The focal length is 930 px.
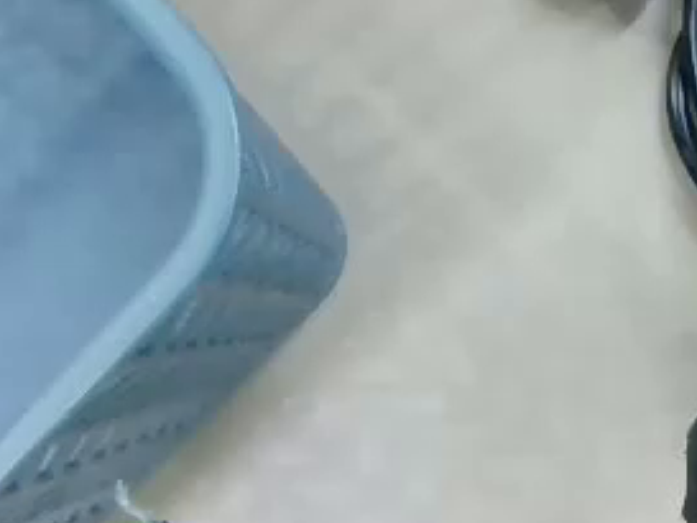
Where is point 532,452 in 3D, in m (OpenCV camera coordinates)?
(0.047, 0.050, 0.232)

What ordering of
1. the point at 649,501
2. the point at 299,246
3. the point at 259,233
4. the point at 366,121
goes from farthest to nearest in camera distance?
the point at 366,121 > the point at 649,501 > the point at 299,246 > the point at 259,233

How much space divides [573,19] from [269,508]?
0.510ft

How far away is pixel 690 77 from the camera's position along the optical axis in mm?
222

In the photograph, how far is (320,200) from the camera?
8.44 inches

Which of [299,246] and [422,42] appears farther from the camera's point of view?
[422,42]

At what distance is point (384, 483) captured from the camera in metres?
0.239

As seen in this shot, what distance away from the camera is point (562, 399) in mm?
232

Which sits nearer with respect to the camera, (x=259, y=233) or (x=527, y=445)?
(x=259, y=233)

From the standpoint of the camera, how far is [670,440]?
0.740 feet

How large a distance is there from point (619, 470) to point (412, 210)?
0.087 m

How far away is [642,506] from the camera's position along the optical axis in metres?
0.226

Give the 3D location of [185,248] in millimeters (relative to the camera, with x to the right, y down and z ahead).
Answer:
(-22, -2, 122)

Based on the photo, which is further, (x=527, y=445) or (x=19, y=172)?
(x=19, y=172)

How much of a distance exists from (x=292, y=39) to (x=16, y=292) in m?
0.108

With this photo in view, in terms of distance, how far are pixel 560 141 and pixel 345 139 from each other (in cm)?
5.7

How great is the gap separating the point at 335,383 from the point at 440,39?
0.096 m

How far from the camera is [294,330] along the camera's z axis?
9.62 inches

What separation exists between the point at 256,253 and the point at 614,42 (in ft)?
0.438

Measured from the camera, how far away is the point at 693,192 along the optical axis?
229 millimetres

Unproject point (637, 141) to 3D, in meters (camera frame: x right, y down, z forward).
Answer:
(0.075, -0.031, 0.232)

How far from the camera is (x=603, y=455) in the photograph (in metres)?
0.229

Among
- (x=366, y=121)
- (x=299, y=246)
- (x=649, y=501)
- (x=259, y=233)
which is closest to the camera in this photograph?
(x=259, y=233)
